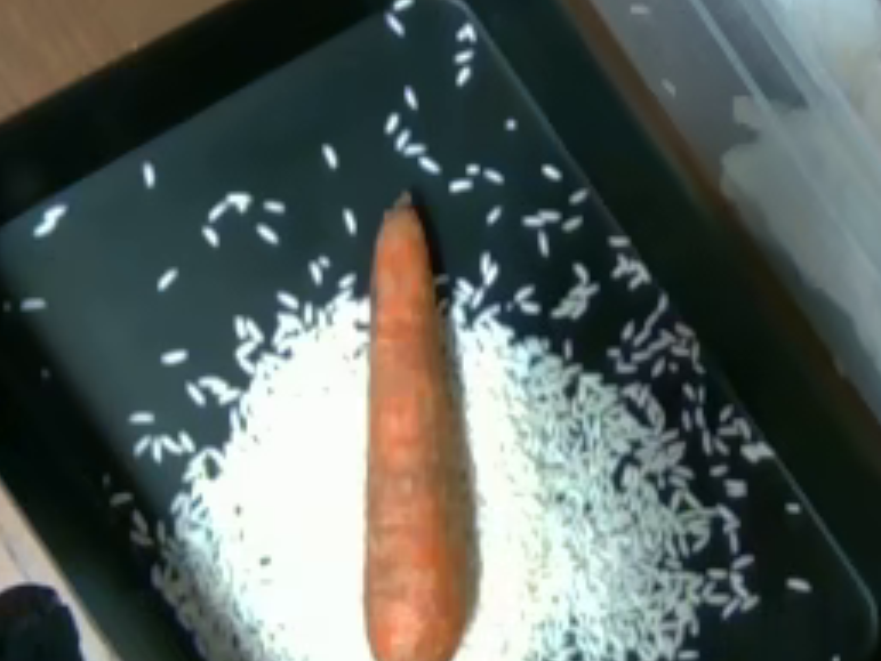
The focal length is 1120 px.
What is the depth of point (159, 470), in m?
0.304
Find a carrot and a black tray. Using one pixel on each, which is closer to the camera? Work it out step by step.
Carrot: at (419, 501), depth ~ 29.2 cm
Black tray: at (207, 121), depth ~ 32.4 cm
Compare the depths: 29.2 < 32.4
Closer to the camera: carrot
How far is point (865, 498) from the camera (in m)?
0.332
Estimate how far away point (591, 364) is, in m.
0.337
